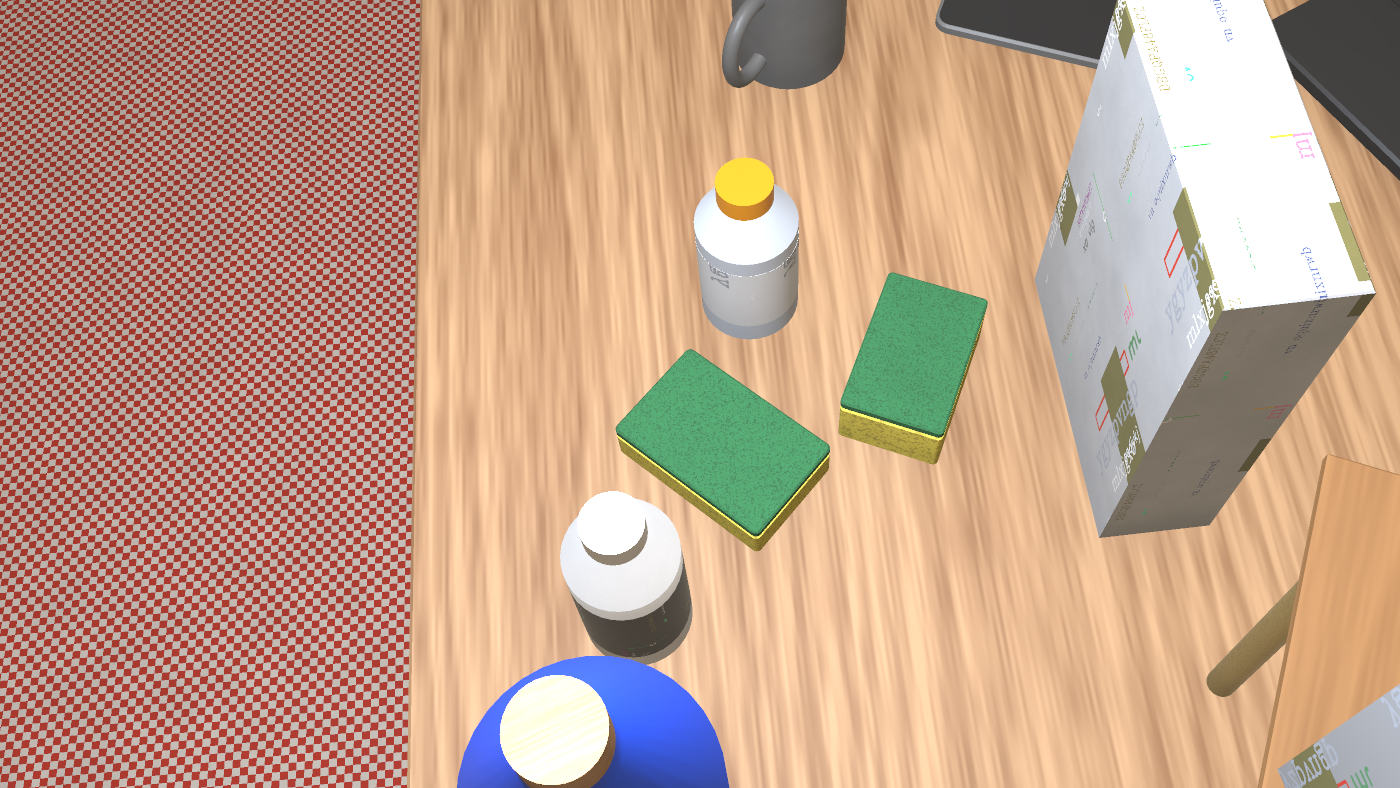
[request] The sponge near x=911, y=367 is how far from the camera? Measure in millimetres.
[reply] About 726 millimeters
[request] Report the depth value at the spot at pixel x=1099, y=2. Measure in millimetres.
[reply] About 874 millimeters
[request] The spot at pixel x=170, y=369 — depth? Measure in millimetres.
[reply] About 1847 millimeters
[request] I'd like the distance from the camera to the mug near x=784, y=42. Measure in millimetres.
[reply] About 829 millimeters
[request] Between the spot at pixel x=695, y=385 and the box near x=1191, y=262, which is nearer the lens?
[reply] The box near x=1191, y=262
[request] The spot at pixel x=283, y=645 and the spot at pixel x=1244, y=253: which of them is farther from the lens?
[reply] The spot at pixel x=283, y=645
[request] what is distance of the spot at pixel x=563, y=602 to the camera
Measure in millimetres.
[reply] About 720 millimeters
